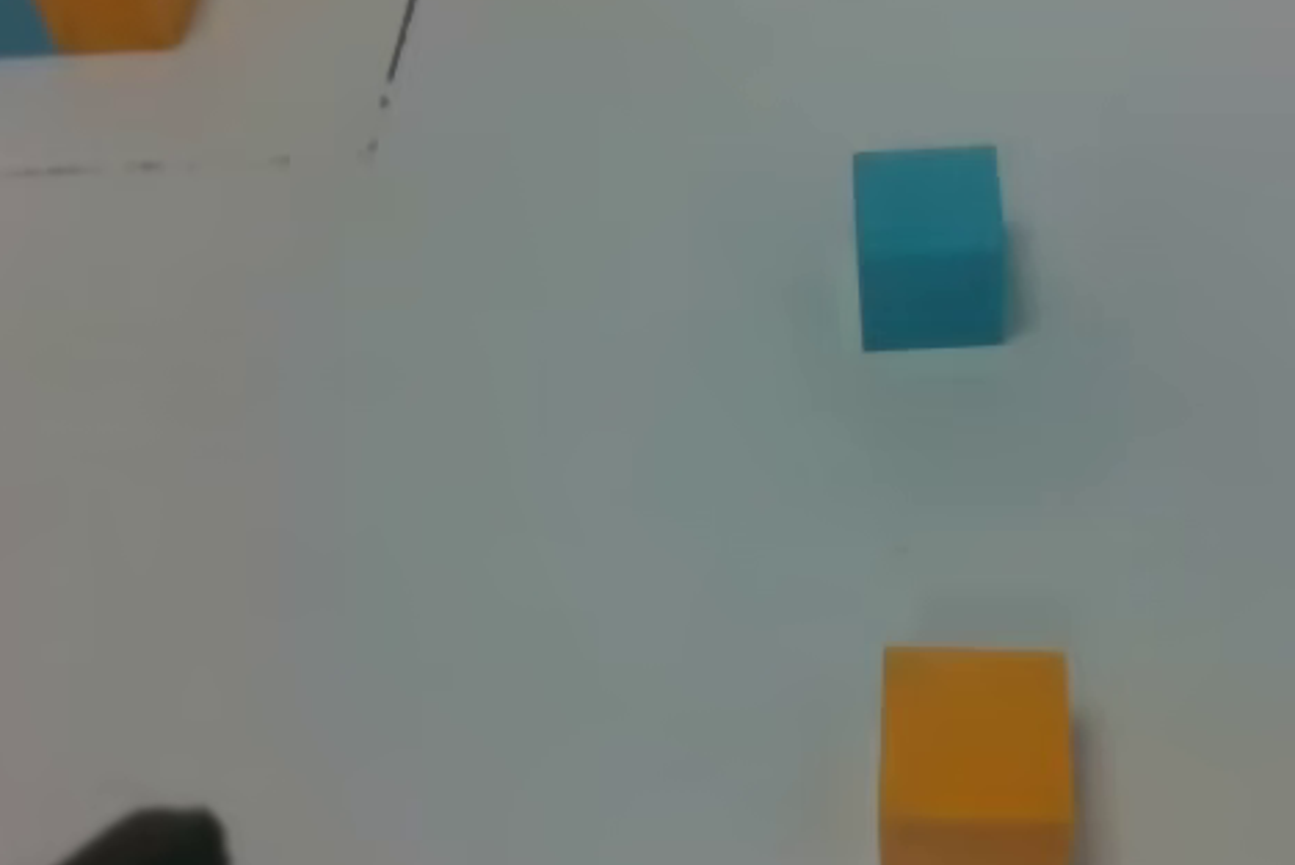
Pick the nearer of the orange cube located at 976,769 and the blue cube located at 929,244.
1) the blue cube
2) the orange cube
2)
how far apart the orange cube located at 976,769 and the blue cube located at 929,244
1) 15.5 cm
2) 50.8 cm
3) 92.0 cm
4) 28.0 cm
1)
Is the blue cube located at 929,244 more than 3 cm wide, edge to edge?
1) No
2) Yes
2)
